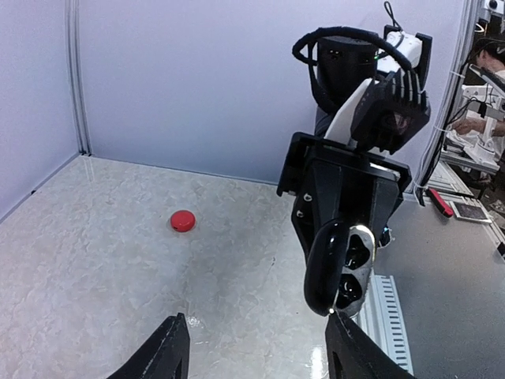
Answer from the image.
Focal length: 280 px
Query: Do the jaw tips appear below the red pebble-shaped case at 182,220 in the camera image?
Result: yes
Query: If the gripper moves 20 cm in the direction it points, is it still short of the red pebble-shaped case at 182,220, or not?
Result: yes
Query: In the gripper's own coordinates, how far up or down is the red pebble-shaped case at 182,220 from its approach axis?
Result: down: 19.3 cm
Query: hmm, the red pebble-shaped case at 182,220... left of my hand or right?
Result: left
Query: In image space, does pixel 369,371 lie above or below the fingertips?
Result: below
